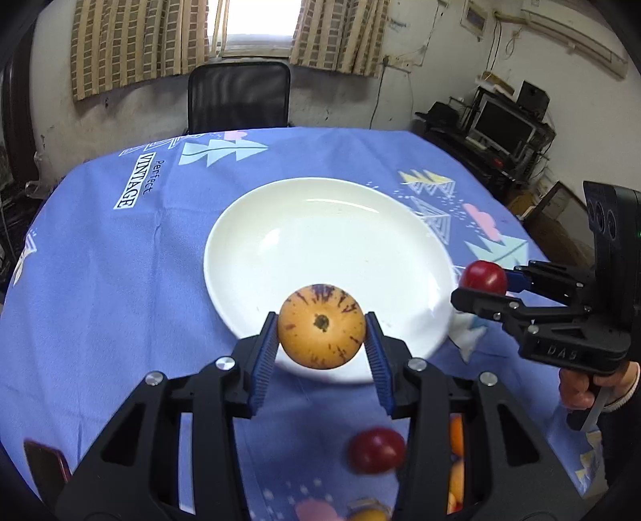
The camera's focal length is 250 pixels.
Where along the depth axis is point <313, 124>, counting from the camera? ~125.8 cm
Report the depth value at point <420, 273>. ~26.5 cm
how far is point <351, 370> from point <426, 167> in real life ~46.3 cm
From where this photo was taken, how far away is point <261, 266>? ~24.3 cm
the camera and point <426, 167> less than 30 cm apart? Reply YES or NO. NO
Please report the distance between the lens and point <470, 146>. ~107.3 cm
